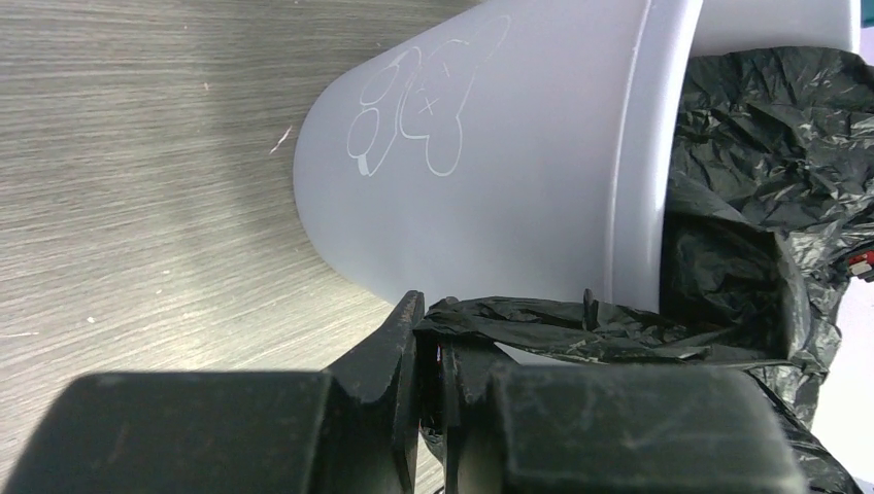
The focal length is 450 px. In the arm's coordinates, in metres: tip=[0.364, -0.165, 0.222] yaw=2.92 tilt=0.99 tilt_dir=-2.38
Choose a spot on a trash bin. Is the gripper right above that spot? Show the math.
Trash bin: pixel (483, 151)
Spot straight below the gripper: (429, 303)
Offset right in the image ~ 0.023 m
Offset up in the image ~ 0.051 m
Image right, in the arm's axes = (cos(yaw), sin(yaw)) = (cos(2.92), sin(2.92)) = (-0.976, 0.220)
Image up, in the arm's axes = (-sin(yaw), cos(yaw)) = (-0.220, -0.976)
Move = offset right * image right + offset up * image up = 0.023 * (-0.976, 0.220) + 0.051 * (-0.220, -0.976) = (-0.034, -0.045) m
Target = tip + move = (0.364, -0.165) + (-0.034, -0.045) = (0.330, -0.210) m
Length of the move = sqrt((-0.034)**2 + (-0.045)**2) = 0.056 m
Lined up (within 0.02 m)? 0.056 >= 0.02, so no
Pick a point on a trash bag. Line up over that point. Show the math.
Trash bag: pixel (769, 262)
Spot straight below the gripper: (429, 303)
Offset right in the image ~ 0.059 m
Offset up in the image ~ 0.016 m
Image right, in the arm's axes = (cos(yaw), sin(yaw)) = (cos(2.92), sin(2.92)) = (-0.976, 0.220)
Image up, in the arm's axes = (-sin(yaw), cos(yaw)) = (-0.220, -0.976)
Move = offset right * image right + offset up * image up = 0.059 * (-0.976, 0.220) + 0.016 * (-0.220, -0.976) = (-0.061, -0.003) m
Target = tip + move = (0.364, -0.165) + (-0.061, -0.003) = (0.303, -0.168) m
Length of the move = sqrt((-0.061)**2 + (-0.003)**2) = 0.061 m
Lined up before moving (within 0.02 m)? 0.061 >= 0.02, so no
